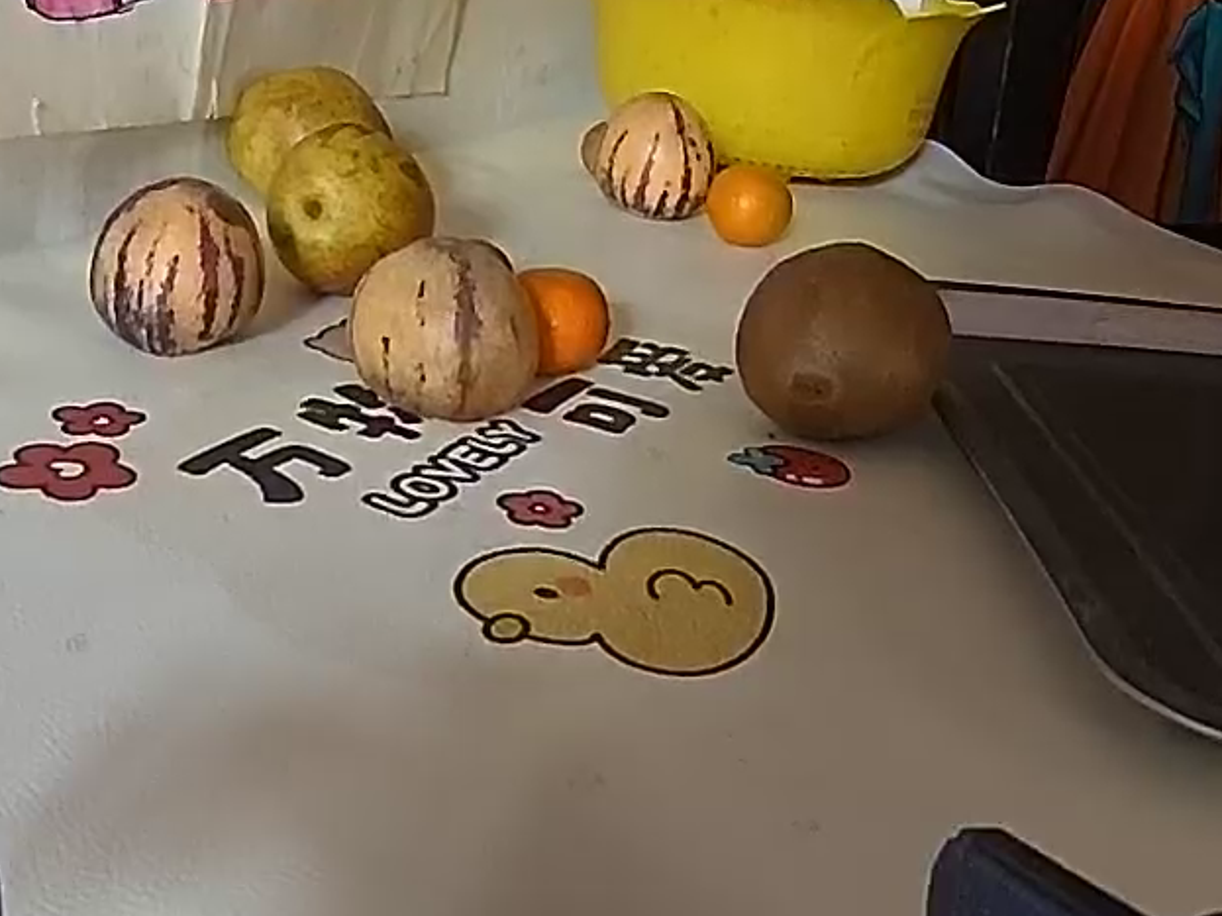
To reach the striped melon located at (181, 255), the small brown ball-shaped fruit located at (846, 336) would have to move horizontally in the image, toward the left.
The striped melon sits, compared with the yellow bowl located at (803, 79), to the left in the photo.
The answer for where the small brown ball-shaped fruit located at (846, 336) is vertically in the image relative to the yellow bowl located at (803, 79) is down.
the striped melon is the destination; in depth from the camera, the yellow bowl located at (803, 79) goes closer
